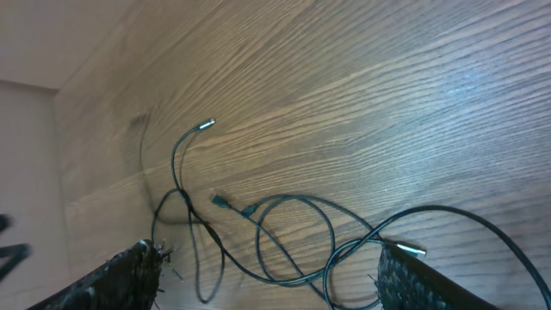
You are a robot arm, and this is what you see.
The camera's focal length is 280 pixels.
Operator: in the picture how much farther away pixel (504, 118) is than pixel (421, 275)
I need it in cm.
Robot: 18.2
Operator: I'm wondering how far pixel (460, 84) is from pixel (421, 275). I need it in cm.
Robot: 26.7
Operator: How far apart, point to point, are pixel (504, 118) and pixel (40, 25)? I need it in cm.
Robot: 89.0
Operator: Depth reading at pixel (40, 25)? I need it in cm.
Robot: 64.5
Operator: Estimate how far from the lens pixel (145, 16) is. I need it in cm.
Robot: 60.8
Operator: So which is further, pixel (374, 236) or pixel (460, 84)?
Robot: pixel (374, 236)
